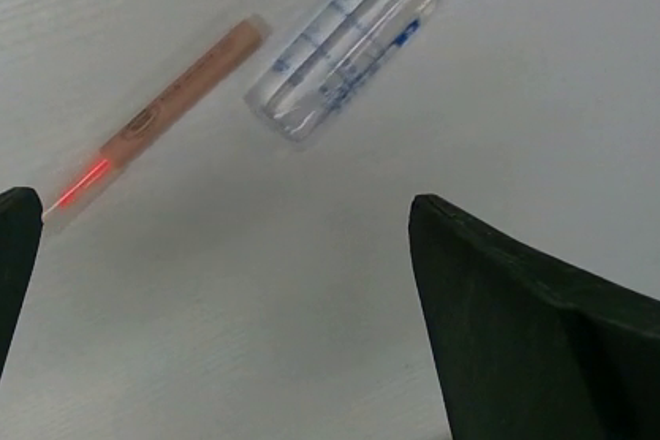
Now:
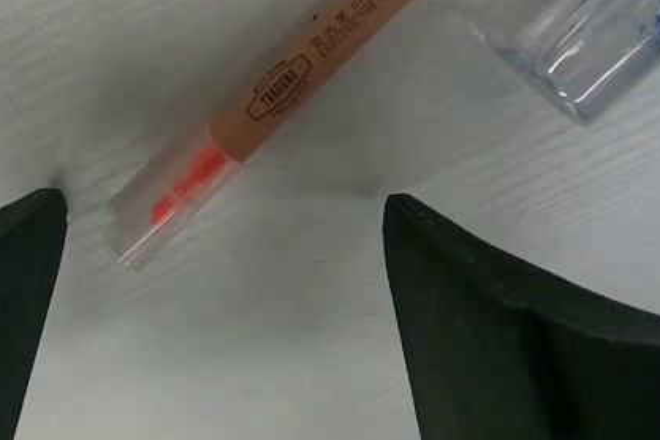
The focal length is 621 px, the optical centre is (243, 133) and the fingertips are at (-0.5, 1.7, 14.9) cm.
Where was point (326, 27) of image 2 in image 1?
[168, 92]
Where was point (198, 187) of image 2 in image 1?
[91, 187]
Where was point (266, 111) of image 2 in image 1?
[134, 135]
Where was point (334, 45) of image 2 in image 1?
[172, 101]
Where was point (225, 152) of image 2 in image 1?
[109, 161]
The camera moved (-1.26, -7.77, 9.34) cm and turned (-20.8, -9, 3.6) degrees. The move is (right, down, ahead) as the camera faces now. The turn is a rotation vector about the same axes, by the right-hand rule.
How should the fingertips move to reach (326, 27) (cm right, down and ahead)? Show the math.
Match in image 1: (168, 92)
Lens distortion: small
With the camera's turn undone = (168, 92) rotated by (20.8, 9, -3.6) degrees = (254, -148)
Disparity in y = -148 - 27 = -175 px
Pixels from centre = -148 - 133 = -281 px
Depth = (focal length * move down - pixels from centre * move ahead) / disparity = (621 * (-7.77) - (-281) * 9.34) / (-175) = (-4825.17 - (-2624.54)) / (-175) = -2200.63 / (-175) = 12.6 cm
Right of the camera = (x - centre x) * depth / focal length = (326 - 243) * 12.6 / 621 = 1.7 cm
Down from the camera = (y - centre y) * depth / focal length = (27 - 133) * 12.6 / 621 = -2.2 cm
From the fingertips = (right, down, depth) - fingertips = (1.7, -2.2, 12.6) - (-0.5, 1.7, 14.9) = (2.2, -3.9, -2.3) cm
If I closed now, would that point be between the fingertips? no
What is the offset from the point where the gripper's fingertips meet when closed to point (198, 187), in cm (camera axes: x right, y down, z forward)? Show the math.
Match in image 1: (91, 187)
Lens distortion: small
With the camera's turn undone = (91, 187) rotated by (20.8, 9, -3.6) degrees = (186, -35)
Disparity in y = -35 - 187 = -222 px
Pixels from centre = -35 - 133 = -168 px
Depth = (focal length * move down - pixels from centre * move ahead) / disparity = (621 * (-7.77) - (-168) * 9.34) / (-222) = (-4825.17 - (-1569.12)) / (-222) = -3256.05 / (-222) = 14.7 cm
Right of the camera = (x - centre x) * depth / focal length = (198 - 243) * 14.7 / 621 = -1.1 cm
Down from the camera = (y - centre y) * depth / focal length = (187 - 133) * 14.7 / 621 = 1.3 cm
From the fingertips = (right, down, depth) - fingertips = (-1.1, 1.3, 14.7) - (-0.5, 1.7, 14.9) = (-0.6, -0.4, -0.2) cm
If I closed now, would that point be between the fingertips? yes
